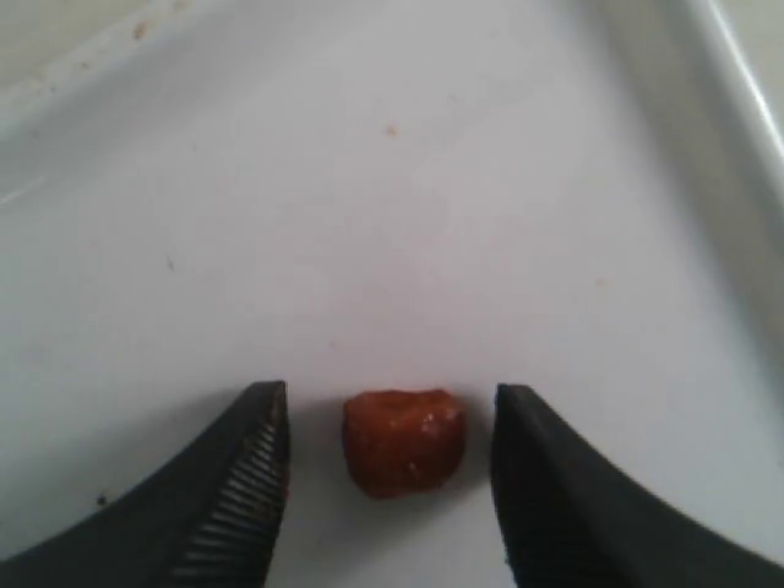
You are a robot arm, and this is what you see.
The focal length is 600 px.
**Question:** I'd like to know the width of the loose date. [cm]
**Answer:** Probably around 2.4 cm.

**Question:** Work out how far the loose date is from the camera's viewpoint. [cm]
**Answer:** It's 11.1 cm away.

